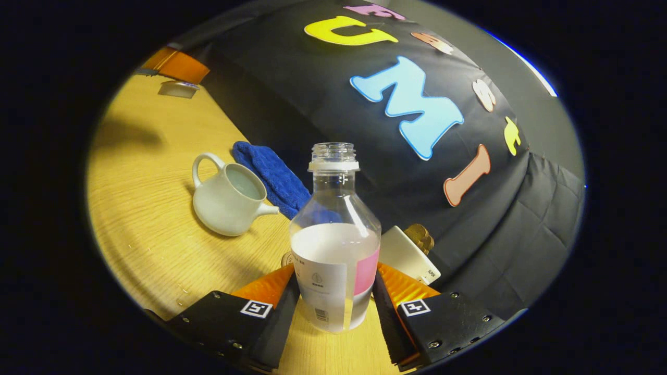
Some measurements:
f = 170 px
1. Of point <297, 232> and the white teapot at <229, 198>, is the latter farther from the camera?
Yes
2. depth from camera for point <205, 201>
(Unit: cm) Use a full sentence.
The depth of point <205, 201> is 14.0 centimeters.
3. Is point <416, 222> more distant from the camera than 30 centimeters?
Yes
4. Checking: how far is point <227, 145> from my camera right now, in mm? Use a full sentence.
The depth of point <227, 145> is 342 millimeters.
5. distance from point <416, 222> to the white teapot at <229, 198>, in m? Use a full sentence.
The straight-line distance between point <416, 222> and the white teapot at <229, 198> is 0.526 meters.
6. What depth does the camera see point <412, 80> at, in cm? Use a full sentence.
Seen from the camera, point <412, 80> lies at a depth of 36.5 centimeters.
